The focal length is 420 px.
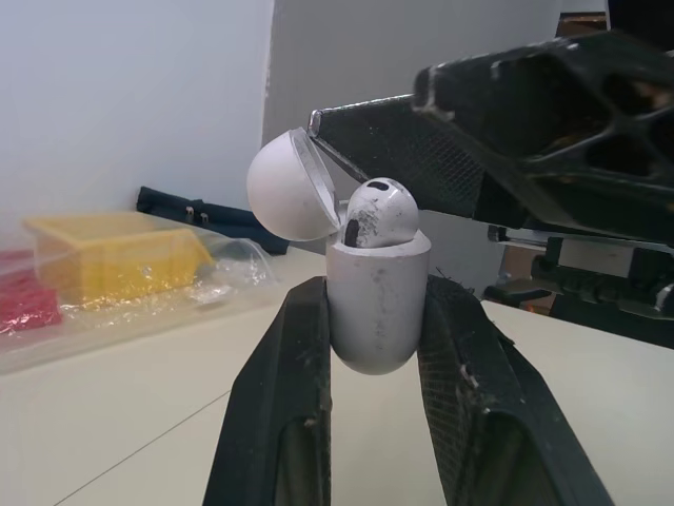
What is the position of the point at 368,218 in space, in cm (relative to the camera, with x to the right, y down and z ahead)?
(0.5, -0.6, 7.6)

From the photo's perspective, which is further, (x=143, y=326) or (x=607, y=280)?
(x=143, y=326)

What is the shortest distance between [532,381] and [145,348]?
0.399m

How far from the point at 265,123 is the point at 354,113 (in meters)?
0.925

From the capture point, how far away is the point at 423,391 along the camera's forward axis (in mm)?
81

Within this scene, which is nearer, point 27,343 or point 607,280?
point 607,280

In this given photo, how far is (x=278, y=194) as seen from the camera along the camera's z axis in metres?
0.080

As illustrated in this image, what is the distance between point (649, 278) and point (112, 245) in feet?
1.524

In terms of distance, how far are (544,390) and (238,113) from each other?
2.974ft

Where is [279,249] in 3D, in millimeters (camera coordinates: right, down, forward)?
(-107, -8, 754)

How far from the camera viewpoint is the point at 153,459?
0.845 ft

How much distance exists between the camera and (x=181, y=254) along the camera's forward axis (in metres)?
0.501

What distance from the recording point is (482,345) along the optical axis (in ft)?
0.219

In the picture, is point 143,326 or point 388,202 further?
point 143,326

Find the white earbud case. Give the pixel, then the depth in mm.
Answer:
(378,307), 77 mm

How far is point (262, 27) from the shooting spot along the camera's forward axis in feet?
2.869

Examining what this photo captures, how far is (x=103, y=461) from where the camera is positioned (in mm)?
251

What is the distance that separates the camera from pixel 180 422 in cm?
29.5

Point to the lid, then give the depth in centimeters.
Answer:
[286, 188], 7.9 centimeters
